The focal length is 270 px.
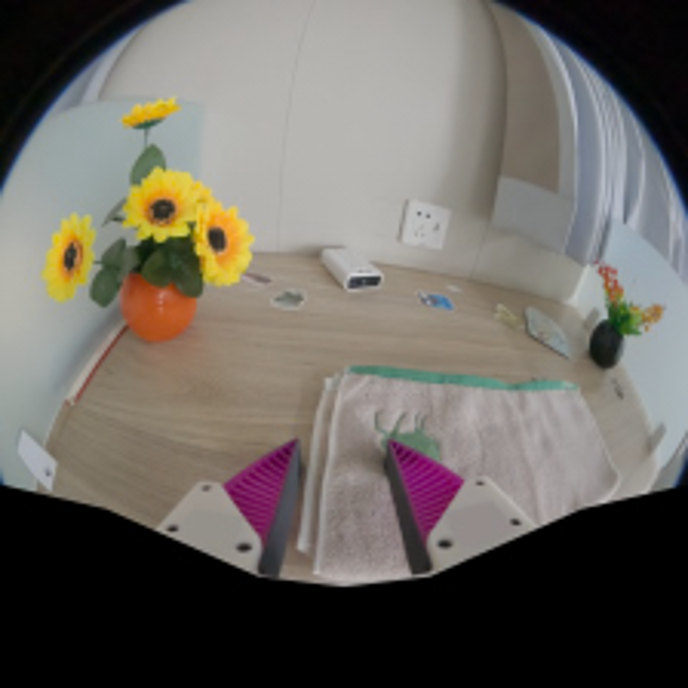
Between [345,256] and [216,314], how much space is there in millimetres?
240

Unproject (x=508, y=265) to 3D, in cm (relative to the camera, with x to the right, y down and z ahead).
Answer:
(37.4, -17.6, 51.2)

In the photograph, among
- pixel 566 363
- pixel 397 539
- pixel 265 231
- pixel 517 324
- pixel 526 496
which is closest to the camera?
pixel 397 539

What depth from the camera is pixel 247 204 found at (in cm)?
43.1

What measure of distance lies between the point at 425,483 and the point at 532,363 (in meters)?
0.338

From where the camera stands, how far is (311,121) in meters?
0.335

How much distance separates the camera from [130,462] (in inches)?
6.01

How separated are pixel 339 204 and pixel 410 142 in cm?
17.8

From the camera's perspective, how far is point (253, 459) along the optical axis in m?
0.188

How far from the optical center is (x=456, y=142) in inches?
13.84

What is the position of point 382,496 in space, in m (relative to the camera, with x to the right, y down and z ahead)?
(0.026, 0.106, 0.163)

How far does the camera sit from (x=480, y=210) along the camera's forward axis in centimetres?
43.6

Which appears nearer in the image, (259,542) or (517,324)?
(259,542)

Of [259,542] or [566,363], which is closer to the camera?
[259,542]

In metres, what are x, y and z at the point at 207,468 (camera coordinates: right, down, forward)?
(-0.107, 0.098, 0.173)

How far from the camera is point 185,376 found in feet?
0.786

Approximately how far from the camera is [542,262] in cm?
50.1

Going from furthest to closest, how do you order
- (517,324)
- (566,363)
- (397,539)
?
(517,324) → (566,363) → (397,539)

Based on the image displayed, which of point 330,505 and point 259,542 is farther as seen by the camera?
point 330,505

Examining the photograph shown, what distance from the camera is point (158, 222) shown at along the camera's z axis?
146mm

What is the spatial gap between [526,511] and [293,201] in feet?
1.799

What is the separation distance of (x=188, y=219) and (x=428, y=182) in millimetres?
419

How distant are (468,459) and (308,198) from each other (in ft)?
1.520
